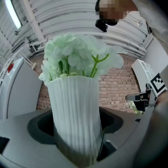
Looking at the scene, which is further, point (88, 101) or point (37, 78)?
point (37, 78)

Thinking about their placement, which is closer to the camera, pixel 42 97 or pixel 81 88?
pixel 81 88

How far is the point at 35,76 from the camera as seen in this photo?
0.561m

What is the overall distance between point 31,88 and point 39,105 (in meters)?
0.354

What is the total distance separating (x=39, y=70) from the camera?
3.059 ft

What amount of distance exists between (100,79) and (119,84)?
0.407 m

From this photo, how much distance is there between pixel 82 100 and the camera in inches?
2.19

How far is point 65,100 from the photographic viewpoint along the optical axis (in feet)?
0.172

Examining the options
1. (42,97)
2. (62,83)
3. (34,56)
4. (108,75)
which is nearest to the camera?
(62,83)

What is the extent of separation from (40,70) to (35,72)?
49.5cm

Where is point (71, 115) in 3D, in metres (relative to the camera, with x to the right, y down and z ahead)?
(-0.014, 0.038, 0.053)

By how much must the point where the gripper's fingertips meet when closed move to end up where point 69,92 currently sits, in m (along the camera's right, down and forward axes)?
(-0.007, -0.042, -0.058)

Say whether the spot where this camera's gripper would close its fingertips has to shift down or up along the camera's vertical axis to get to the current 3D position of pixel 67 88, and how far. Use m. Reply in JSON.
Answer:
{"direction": "up", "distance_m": 0.048}

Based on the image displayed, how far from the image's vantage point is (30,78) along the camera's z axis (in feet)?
1.553

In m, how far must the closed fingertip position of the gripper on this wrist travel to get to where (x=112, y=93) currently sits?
0.862

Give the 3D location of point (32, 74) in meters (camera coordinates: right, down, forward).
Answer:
(-0.765, -0.146, 0.492)

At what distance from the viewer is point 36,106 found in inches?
24.56

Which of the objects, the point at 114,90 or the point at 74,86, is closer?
the point at 74,86

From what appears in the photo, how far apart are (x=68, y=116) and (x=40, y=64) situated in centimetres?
161.4

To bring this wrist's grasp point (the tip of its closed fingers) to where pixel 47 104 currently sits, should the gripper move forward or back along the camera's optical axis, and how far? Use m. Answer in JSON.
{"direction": "forward", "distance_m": 0.562}

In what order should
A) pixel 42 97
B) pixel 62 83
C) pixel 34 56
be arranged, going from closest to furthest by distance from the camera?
pixel 62 83 → pixel 42 97 → pixel 34 56

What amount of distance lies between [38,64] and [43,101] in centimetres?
108.8

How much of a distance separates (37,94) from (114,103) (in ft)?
4.290

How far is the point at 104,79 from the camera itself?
0.905m

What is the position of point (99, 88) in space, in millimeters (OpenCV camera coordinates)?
(270, 80, 833)

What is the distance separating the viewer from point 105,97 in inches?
30.65

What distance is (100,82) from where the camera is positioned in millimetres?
874
